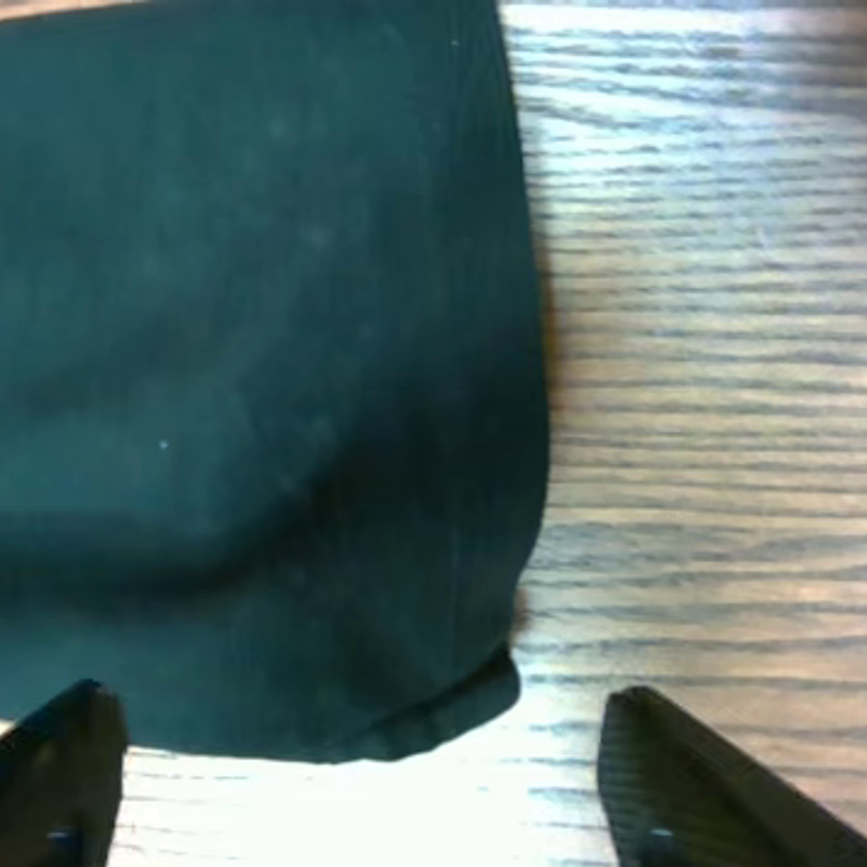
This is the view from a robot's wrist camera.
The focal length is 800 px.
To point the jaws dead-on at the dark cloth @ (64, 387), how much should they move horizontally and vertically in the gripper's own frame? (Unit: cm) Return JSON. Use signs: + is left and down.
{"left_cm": 6.8, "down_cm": -0.6}

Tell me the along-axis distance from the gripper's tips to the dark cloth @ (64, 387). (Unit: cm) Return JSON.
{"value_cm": 9.8}

